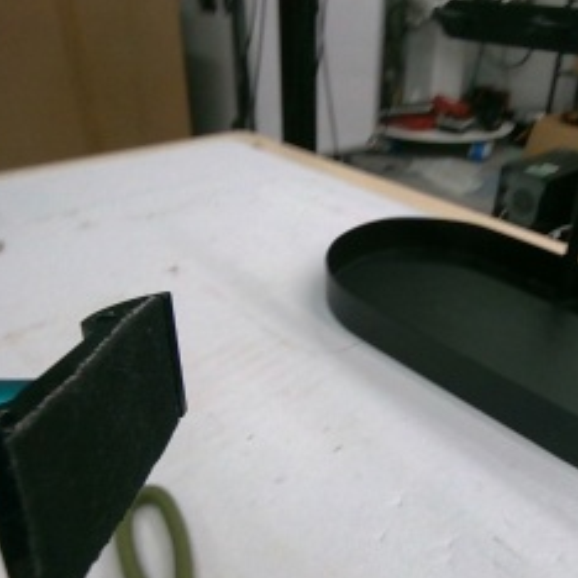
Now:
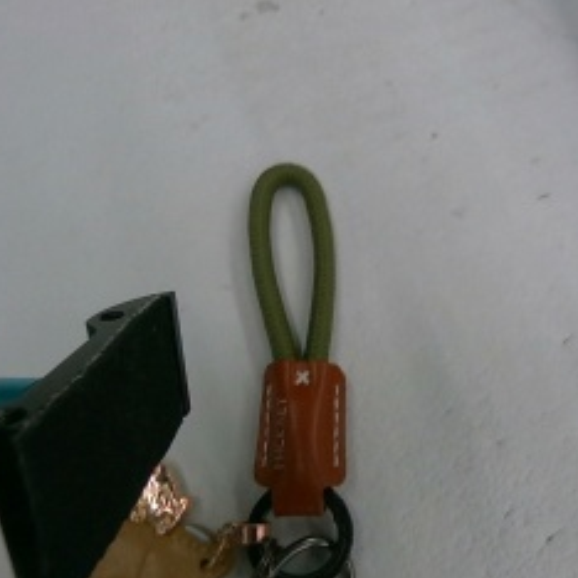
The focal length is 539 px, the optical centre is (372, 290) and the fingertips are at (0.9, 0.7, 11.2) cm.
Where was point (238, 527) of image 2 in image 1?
out of view
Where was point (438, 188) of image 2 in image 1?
[261, 469]
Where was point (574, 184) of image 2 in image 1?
[356, 434]
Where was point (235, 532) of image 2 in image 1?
out of view
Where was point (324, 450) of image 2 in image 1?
out of view
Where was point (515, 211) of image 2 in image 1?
[320, 464]
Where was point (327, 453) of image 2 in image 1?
out of view
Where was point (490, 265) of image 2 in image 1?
[311, 506]
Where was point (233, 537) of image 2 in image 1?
out of view
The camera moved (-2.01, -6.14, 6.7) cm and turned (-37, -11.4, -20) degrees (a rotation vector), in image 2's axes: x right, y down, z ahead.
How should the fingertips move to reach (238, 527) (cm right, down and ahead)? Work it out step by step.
Same point in image 1: out of view, so can't triangulate
Depth by eye ≈ 13.6 cm
Right of the camera = (x - centre x) · depth / focal length = (238 - 372) · 13.6 / 539 = -3.4 cm
Down from the camera = (y - centre y) · depth / focal length = (527 - 290) · 13.6 / 539 = 6.0 cm
Offset = (right, down, depth) - fingertips = (-3.4, 6.0, 13.6) - (0.9, 0.7, 11.2) = (-4.3, 5.3, 2.4) cm
Would the fingertips close on that exact spot? no
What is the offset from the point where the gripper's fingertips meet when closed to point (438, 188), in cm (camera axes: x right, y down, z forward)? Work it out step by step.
Same point in image 1: (261, 469)
Lens distortion: small
Corrected for the turn = (261, 469) rotated by (37, 11.4, 20) degrees = (379, 84)
Parallax in y = 84 - 188 = -104 px
Pixels from centre = 84 - 290 = -206 px
Depth = (focal length · move down - pixels from centre · move ahead) / parallax = (539 · (-6.14) - (-206) · 6.7) / (-104) = (-3309.46 - (-1380.2)) / (-104) = -1929.26 / (-104) = 18.6 cm
Right of the camera = (x - centre x) · depth / focal length = (438 - 372) · 18.6 / 539 = 2.3 cm
Down from the camera = (y - centre y) · depth / focal length = (188 - 290) · 18.6 / 539 = -3.5 cm
Offset = (right, down, depth) - fingertips = (2.3, -3.5, 18.6) - (0.9, 0.7, 11.2) = (1.4, -4.2, 7.4) cm
Would the fingertips close on that exact spot? no
